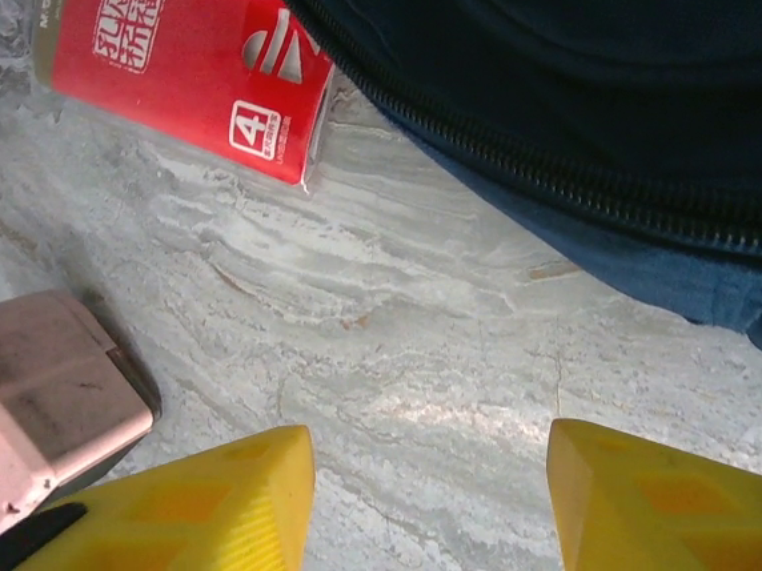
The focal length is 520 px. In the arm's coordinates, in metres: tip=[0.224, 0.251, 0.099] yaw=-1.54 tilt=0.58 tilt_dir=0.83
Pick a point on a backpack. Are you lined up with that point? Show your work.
Backpack: pixel (597, 67)
Spot straight below the gripper: (538, 345)
Offset right in the image: about 0.019 m
Offset up in the image: about 0.084 m
Image right, in the arm's axes = (cos(yaw), sin(yaw)) = (cos(-1.54), sin(-1.54)) = (0.031, -1.000)
Image up, in the arm's axes = (-sin(yaw), cos(yaw)) = (1.000, 0.031)
Move = offset right * image right + offset up * image up = 0.019 * (0.031, -1.000) + 0.084 * (1.000, 0.031) = (0.085, -0.016) m
Goal = tip + move = (0.224, 0.251) + (0.085, -0.016) = (0.309, 0.235) m
Length of the move = sqrt(0.085^2 + (-0.016)^2) = 0.086 m
Lined up (within 0.02 m)? 0.086 >= 0.02, so no
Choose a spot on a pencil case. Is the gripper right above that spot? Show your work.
Pencil case: pixel (185, 52)
Spot straight below the gripper: (538, 345)
Offset right in the image: about -0.138 m
Offset up in the image: about 0.107 m
Image right, in the arm's axes = (cos(yaw), sin(yaw)) = (cos(-1.54), sin(-1.54)) = (0.031, -1.000)
Image up, in the arm's axes = (-sin(yaw), cos(yaw)) = (1.000, 0.031)
Move = offset right * image right + offset up * image up = -0.138 * (0.031, -1.000) + 0.107 * (1.000, 0.031) = (0.103, 0.141) m
Goal = tip + move = (0.224, 0.251) + (0.103, 0.141) = (0.327, 0.392) m
Length of the move = sqrt(0.103^2 + 0.141^2) = 0.175 m
Lined up (within 0.02 m)? 0.175 >= 0.02, so no
